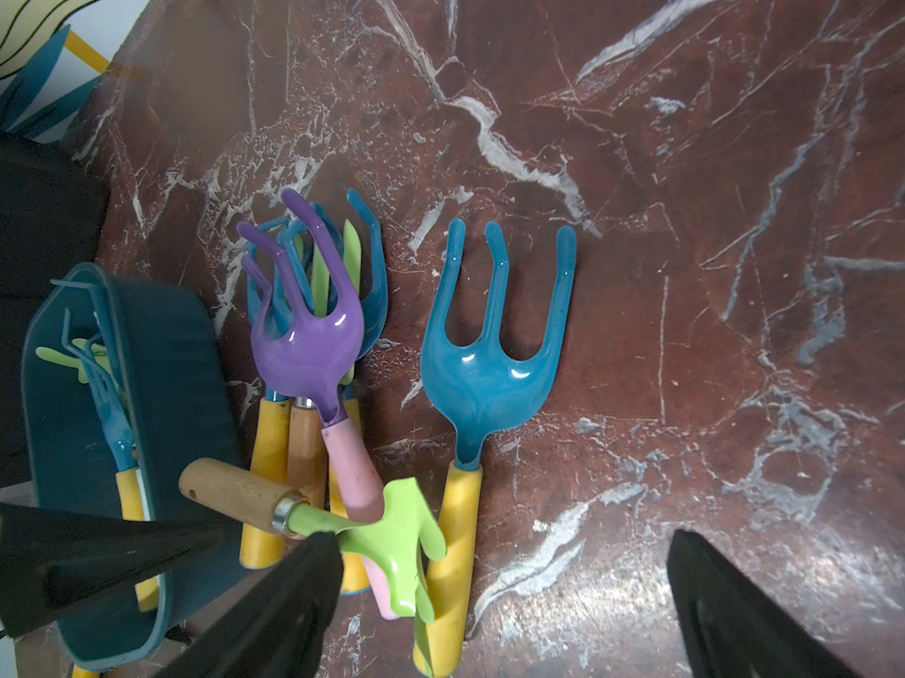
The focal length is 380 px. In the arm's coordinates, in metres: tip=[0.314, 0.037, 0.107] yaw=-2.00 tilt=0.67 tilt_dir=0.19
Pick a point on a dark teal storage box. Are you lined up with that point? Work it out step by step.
Dark teal storage box: pixel (181, 415)
Spot straight below the gripper: (588, 459)
Error right in the picture ≈ -0.261 m
Error up in the picture ≈ 0.007 m
Picture right, in the arm's axes = (cos(yaw), sin(yaw)) = (cos(-2.00), sin(-2.00)) = (-0.416, -0.909)
Picture up, in the arm's axes = (-sin(yaw), cos(yaw)) = (0.909, -0.416)
Move = error right · picture right + error up · picture up = -0.261 · (-0.416, -0.909) + 0.007 · (0.909, -0.416) = (0.115, 0.234) m
Target = tip + move = (0.314, 0.037) + (0.115, 0.234) = (0.429, 0.271) m
Length of the move = √(0.115² + 0.234²) = 0.261 m
Lined up (within 0.02 m)? 0.261 ≥ 0.02, so no
